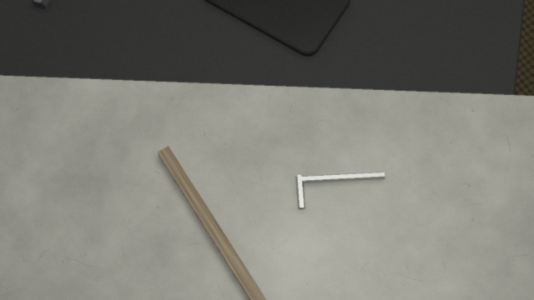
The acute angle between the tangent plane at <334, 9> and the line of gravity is 90°.
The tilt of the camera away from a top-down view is 21°.
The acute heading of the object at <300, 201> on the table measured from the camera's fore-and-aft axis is 86°.
